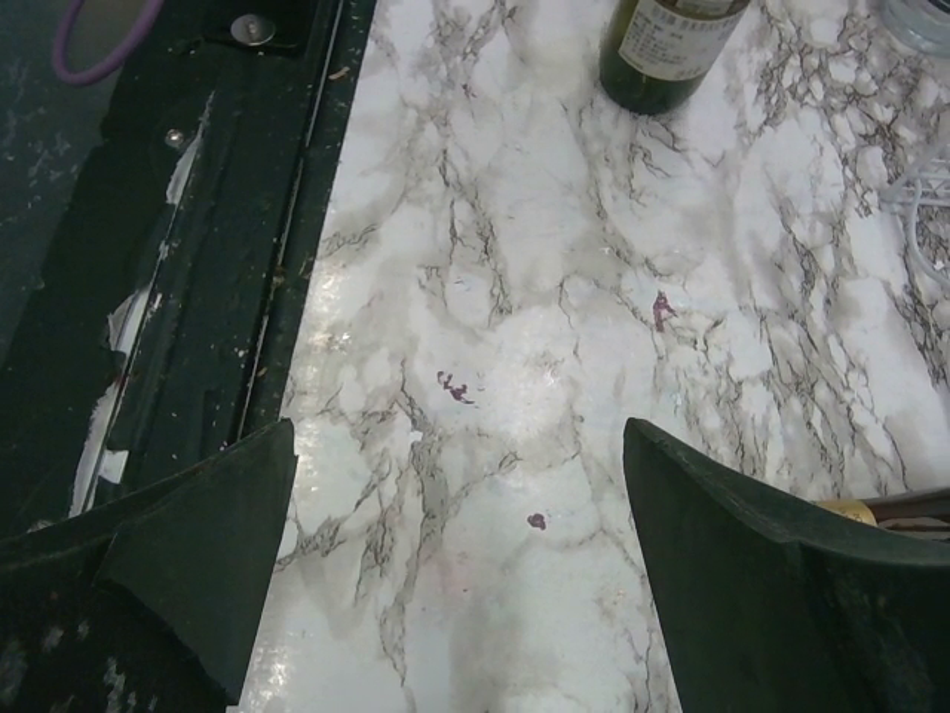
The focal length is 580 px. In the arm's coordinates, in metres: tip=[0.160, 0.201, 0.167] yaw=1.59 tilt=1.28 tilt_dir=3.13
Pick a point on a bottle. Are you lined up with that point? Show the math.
Bottle: pixel (661, 48)
Going straight down, the gripper lands at: (436, 523)
Error right in the picture ≈ 0.129 m
Error up in the picture ≈ 0.274 m
Picture right, in the arm's axes = (cos(yaw), sin(yaw)) = (cos(1.59), sin(1.59)) = (-0.019, 1.000)
Picture up, in the arm's axes = (-sin(yaw), cos(yaw)) = (-1.000, -0.019)
Move = error right × picture right + error up × picture up = 0.129 × (-0.019, 1.000) + 0.274 × (-1.000, -0.019) = (-0.276, 0.124) m
Goal = tip + move = (0.160, 0.201) + (-0.276, 0.124) = (-0.116, 0.325) m
Distance to move = √((-0.276)² + 0.124²) = 0.303 m
Lined up (within 0.02 m)? 0.303 ≥ 0.02, so no
